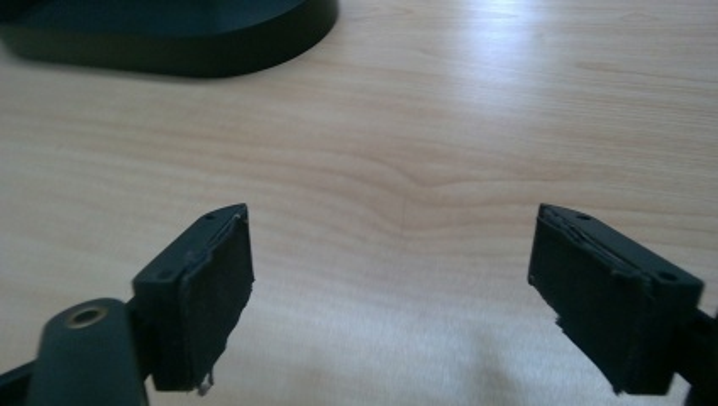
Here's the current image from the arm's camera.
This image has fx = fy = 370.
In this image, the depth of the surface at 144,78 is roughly 24.9 cm.
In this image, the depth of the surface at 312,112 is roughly 20.9 cm.
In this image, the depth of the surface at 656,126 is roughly 17.9 cm.
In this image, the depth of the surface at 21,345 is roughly 14.3 cm.
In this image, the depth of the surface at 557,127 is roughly 18.4 cm.
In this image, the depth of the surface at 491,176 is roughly 17.0 cm.
